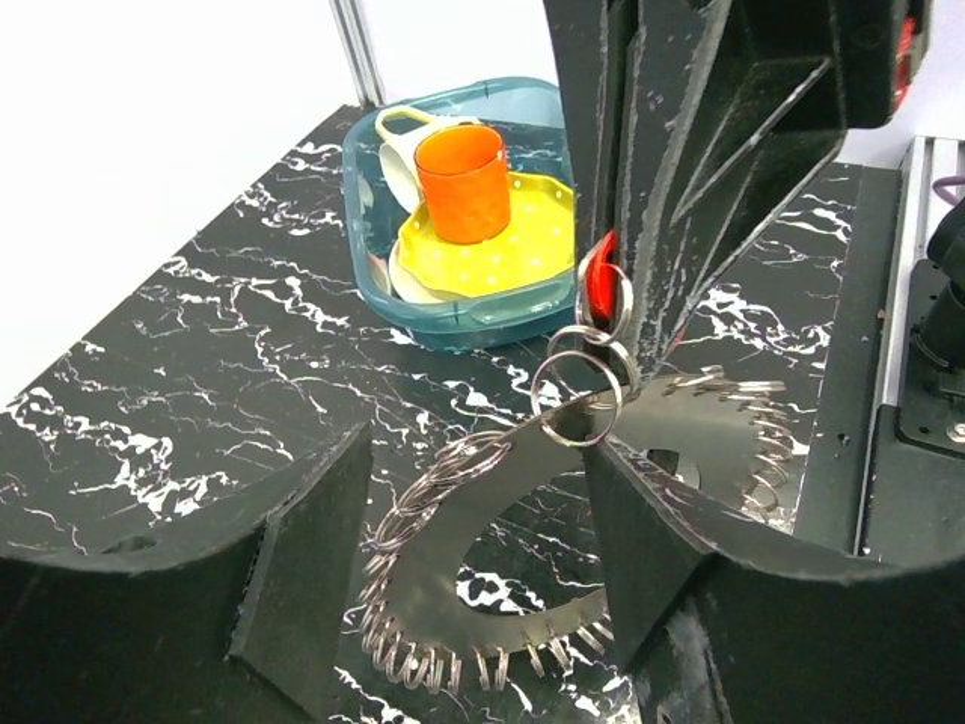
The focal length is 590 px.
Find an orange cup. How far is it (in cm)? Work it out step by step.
Location: (460, 162)
Opposite edges: (455, 127), (476, 242)
Size in the image = √((476 - 455)² + (242 - 127)²) = 117 px
Real size ≈ 11.3 cm
Depth = focal length × real size / size in the image = 590 × 11.3 / 117 = 57.0 cm
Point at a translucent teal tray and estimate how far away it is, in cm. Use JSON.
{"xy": [520, 106], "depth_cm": 69.5}
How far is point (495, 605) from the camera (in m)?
0.392
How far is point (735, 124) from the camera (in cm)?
12.5
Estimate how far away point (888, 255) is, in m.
0.543
